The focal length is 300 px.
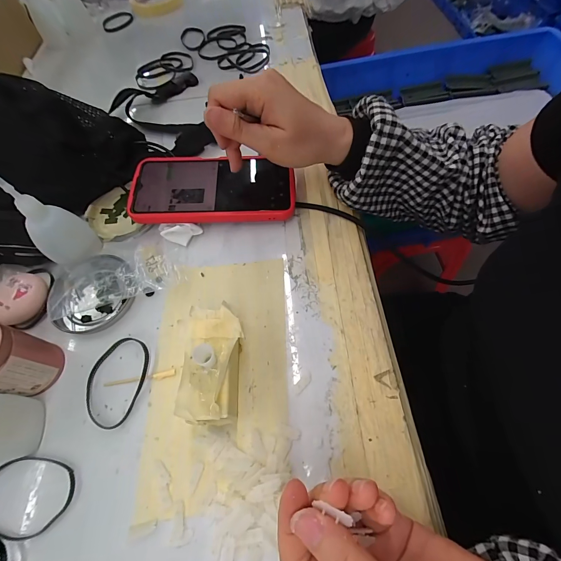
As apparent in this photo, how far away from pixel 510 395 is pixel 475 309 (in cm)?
11.1

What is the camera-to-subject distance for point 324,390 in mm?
235

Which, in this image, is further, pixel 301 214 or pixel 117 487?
pixel 301 214

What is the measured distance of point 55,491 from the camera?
0.214m

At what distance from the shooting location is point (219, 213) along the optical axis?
300 millimetres

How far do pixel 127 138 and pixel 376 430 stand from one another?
0.389 m

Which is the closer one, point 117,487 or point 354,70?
point 117,487

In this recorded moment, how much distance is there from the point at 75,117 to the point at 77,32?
0.387m

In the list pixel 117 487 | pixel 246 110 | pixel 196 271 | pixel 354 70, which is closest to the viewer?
pixel 117 487

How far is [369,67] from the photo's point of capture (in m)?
0.630

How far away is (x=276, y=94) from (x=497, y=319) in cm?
38.2

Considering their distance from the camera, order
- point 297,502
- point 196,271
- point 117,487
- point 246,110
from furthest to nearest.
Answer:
point 196,271 → point 246,110 → point 117,487 → point 297,502

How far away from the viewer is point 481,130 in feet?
1.066

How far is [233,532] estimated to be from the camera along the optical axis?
7.66 inches

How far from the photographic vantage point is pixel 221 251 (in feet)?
0.999

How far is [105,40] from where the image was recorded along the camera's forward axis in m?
0.568

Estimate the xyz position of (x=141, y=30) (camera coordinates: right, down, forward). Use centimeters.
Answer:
(-26.0, -46.9, 56.8)

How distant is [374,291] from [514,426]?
0.266 metres

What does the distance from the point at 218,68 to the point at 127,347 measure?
1.435ft

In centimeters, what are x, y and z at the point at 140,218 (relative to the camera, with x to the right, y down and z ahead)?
(-14.0, -6.1, 30.2)

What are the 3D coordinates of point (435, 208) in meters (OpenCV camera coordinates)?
(0.169, -0.078, 0.329)

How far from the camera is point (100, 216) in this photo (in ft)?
1.107
